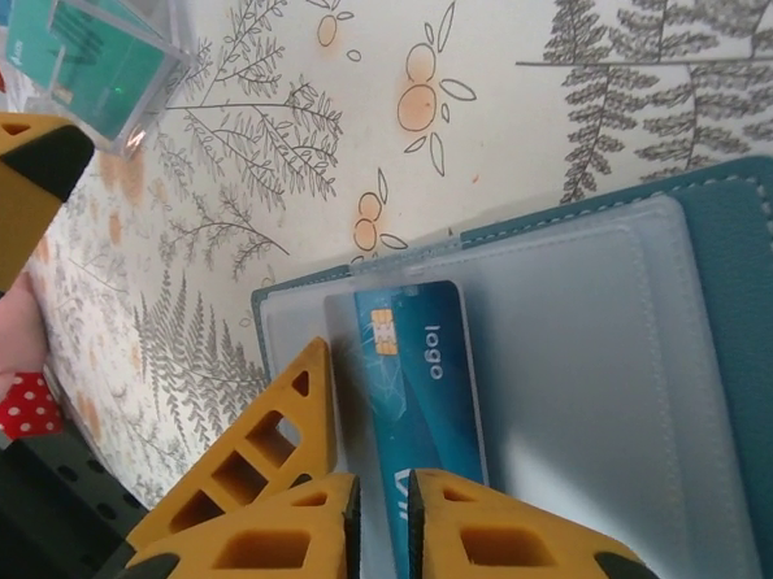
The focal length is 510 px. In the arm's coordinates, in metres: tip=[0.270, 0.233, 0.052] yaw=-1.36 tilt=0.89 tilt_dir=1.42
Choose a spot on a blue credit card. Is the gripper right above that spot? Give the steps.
Blue credit card: pixel (420, 390)
Going straight down, the gripper lands at: (464, 459)
Offset right in the image ≈ -0.008 m
Offset up in the image ≈ 0.014 m
Image right, in the arm's axes = (cos(yaw), sin(yaw)) = (cos(-1.36), sin(-1.36)) = (0.209, -0.978)
Image up, in the arm's axes = (-sin(yaw), cos(yaw)) = (0.978, 0.209)
Move = offset right × image right + offset up × image up = -0.008 × (0.209, -0.978) + 0.014 × (0.978, 0.209) = (0.012, 0.011) m
Target = tip + move = (0.270, 0.233) + (0.012, 0.011) = (0.282, 0.244) m
Distance to move = √(0.012² + 0.011²) = 0.016 m
Lined up (within 0.02 m)? 0.016 < 0.02, so yes
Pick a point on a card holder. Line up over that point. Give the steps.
Card holder: pixel (732, 390)
Going straight down, the gripper lands at: (464, 459)
Offset right in the image ≈ 0.043 m
Offset up in the image ≈ 0.024 m
Image right, in the arm's axes = (cos(yaw), sin(yaw)) = (cos(-1.36), sin(-1.36)) = (0.209, -0.978)
Image up, in the arm's axes = (-sin(yaw), cos(yaw)) = (0.978, 0.209)
Move = offset right × image right + offset up × image up = 0.043 × (0.209, -0.978) + 0.024 × (0.978, 0.209) = (0.032, -0.037) m
Target = tip + move = (0.270, 0.233) + (0.032, -0.037) = (0.302, 0.196) m
Distance to move = √(0.032² + (-0.037)²) = 0.049 m
Already lined up (within 0.02 m)? 0.049 ≥ 0.02, so no
